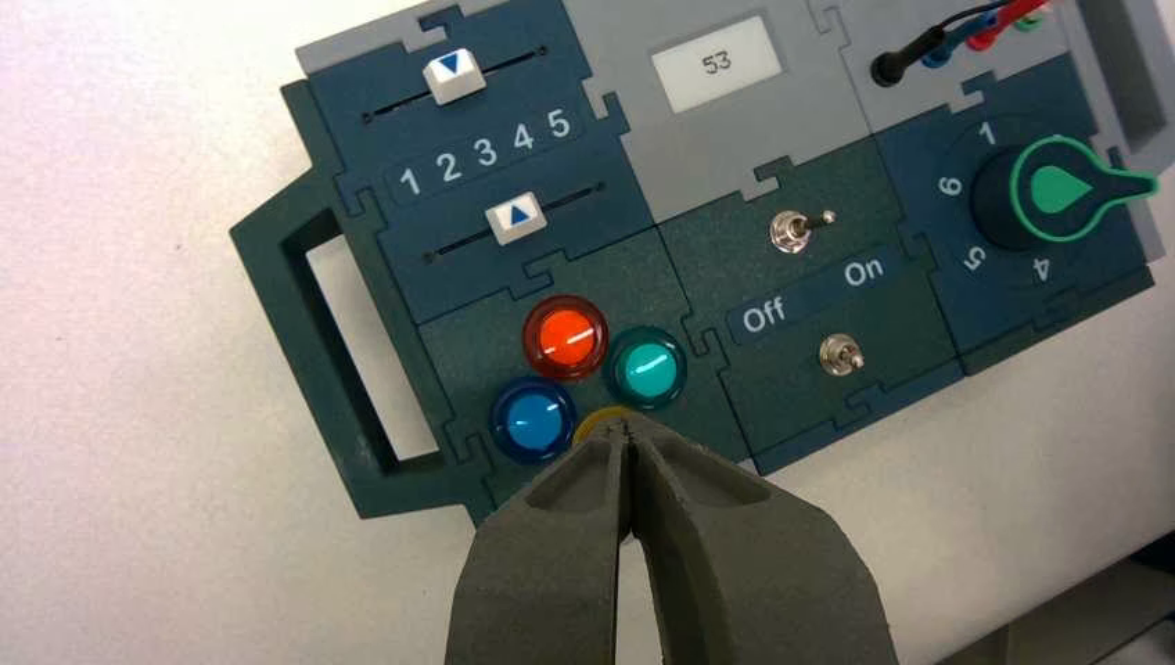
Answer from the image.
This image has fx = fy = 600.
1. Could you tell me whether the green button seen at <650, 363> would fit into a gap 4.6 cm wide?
yep
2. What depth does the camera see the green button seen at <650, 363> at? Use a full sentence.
Along the camera's viewing axis, the green button seen at <650, 363> is 22.6 cm out.
